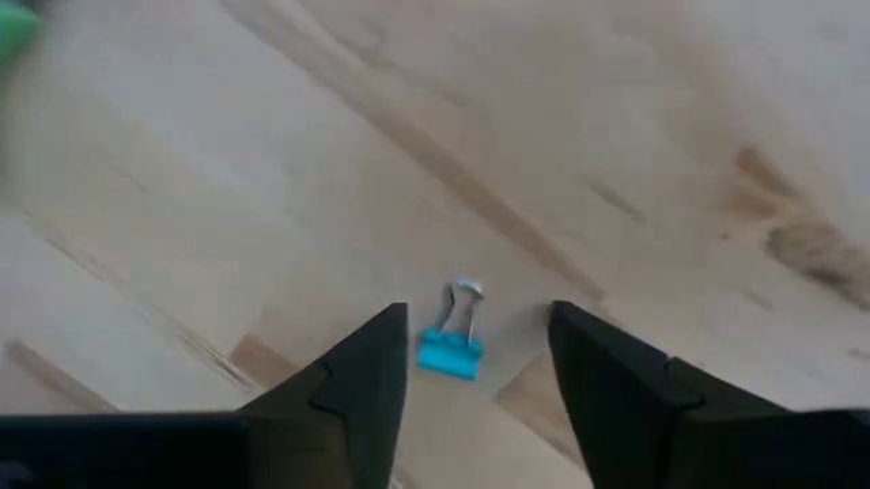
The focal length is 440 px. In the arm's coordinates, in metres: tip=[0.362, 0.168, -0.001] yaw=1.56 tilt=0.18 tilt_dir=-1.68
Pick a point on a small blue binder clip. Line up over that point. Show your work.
Small blue binder clip: pixel (451, 348)
Where the gripper would land: (489, 309)
Error right in the picture ≈ -0.009 m
Error up in the picture ≈ -0.010 m
Picture right, in the arm's axes = (cos(yaw), sin(yaw)) = (cos(1.56), sin(1.56)) = (0.011, 1.000)
Picture up, in the arm's axes = (-sin(yaw), cos(yaw)) = (-1.000, 0.011)
Move = error right × picture right + error up × picture up = -0.009 × (0.011, 1.000) + (-0.010) × (-1.000, 0.011) = (0.010, -0.009) m
New position = tip + move = (0.362, 0.168) + (0.010, -0.009) = (0.372, 0.159) m
Length of the move = √(0.010² + (-0.009)²) = 0.013 m
Lined up to begin with (within 0.02 m)? 0.013 < 0.02, so yes
